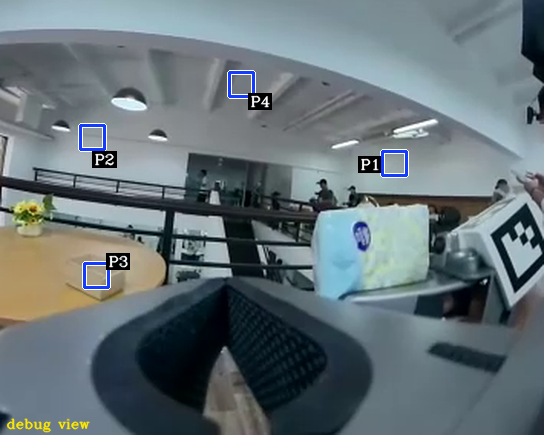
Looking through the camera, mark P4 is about 4.67 m away.
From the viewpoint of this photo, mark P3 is 0.53 m away.
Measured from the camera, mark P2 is 4.60 m away.
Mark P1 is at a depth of 5.91 m.
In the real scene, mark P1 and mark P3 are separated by 6.73 m, point to point.
